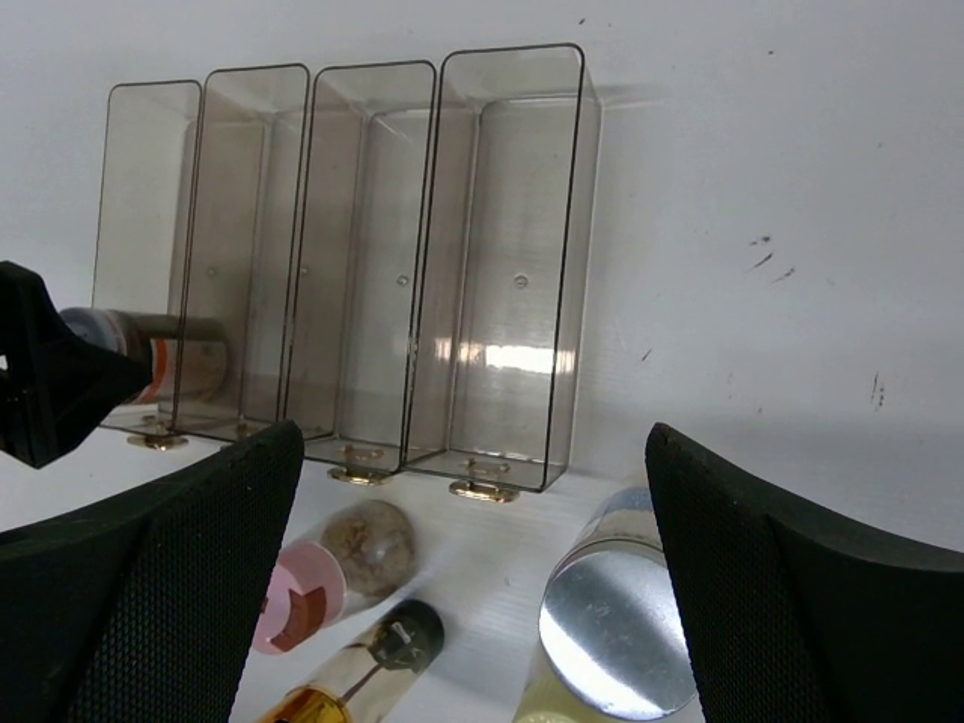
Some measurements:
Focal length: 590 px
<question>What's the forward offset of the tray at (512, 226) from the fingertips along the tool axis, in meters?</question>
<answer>~0.21 m.</answer>
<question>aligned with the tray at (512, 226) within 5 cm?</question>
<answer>No.</answer>
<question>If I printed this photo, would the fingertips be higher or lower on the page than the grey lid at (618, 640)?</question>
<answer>Higher.</answer>
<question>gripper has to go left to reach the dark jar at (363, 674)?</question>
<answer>Yes.</answer>
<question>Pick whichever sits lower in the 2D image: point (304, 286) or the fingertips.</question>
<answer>The fingertips.</answer>
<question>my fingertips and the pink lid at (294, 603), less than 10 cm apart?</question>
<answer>No.</answer>
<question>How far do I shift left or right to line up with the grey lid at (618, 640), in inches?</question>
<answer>Right: 2 in.</answer>
